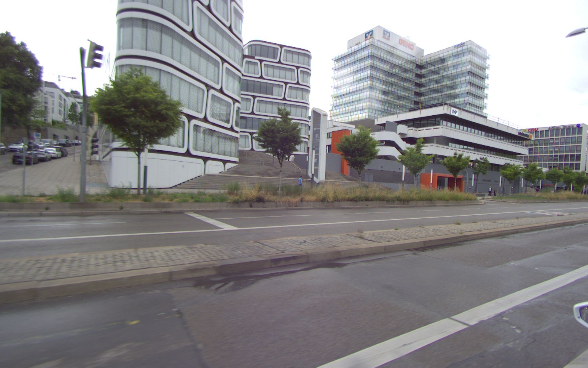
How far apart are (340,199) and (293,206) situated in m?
4.65

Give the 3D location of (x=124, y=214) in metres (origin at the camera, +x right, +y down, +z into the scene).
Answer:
(-7.35, 1.18, 12.91)

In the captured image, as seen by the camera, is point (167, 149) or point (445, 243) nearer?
point (445, 243)

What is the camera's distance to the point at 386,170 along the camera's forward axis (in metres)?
57.8

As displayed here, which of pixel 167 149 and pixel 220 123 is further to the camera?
pixel 220 123

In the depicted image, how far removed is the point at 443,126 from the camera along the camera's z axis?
64.3 metres

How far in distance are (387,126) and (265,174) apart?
37.5 m

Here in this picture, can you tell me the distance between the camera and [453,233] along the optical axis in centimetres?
911

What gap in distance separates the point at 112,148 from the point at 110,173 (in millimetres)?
4608

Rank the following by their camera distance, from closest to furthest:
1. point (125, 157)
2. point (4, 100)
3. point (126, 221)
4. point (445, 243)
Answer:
1. point (445, 243)
2. point (126, 221)
3. point (125, 157)
4. point (4, 100)

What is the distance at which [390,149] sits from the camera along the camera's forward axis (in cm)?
6185

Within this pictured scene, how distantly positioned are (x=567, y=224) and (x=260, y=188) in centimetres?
1621

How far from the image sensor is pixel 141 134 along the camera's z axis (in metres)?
15.4

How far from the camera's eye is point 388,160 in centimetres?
5792

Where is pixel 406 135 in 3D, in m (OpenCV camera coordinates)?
(24.84, -10.96, 68.15)

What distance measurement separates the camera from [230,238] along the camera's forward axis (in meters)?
8.21

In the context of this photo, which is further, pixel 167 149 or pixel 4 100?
pixel 4 100

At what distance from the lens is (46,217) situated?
11.6m

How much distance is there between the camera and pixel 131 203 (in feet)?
48.8

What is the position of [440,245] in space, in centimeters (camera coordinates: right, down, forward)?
(400, 157, 835)

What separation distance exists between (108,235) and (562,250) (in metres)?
11.9

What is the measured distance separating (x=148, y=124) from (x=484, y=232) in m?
15.2

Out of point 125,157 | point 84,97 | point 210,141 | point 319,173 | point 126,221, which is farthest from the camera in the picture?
point 319,173
